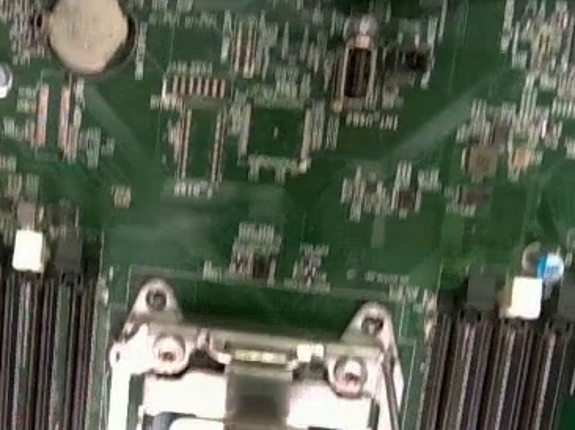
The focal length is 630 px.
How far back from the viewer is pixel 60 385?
16.0 centimetres

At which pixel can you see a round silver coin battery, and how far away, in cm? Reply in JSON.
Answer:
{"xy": [90, 30], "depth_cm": 14.6}

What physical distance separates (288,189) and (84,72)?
0.059 meters

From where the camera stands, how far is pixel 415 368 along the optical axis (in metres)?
0.167

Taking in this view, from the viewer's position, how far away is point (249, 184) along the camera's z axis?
159 millimetres

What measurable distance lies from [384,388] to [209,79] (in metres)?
0.091

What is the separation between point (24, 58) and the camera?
0.152 m

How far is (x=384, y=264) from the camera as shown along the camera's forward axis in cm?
16.3

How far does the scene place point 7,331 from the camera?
156 mm

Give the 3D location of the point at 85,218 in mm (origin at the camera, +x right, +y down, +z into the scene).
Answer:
(-52, 1, 157)

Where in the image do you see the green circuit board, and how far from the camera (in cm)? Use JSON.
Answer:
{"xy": [258, 135], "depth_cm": 15.7}

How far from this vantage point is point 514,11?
15.8 cm

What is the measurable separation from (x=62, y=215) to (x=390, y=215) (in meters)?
0.084

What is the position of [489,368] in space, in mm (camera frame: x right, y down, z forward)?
(50, 39, 164)

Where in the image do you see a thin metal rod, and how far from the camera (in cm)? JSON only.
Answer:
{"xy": [396, 426], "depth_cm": 16.7}

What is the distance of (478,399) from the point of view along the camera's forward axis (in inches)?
6.53

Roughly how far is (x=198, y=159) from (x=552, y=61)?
0.295 feet
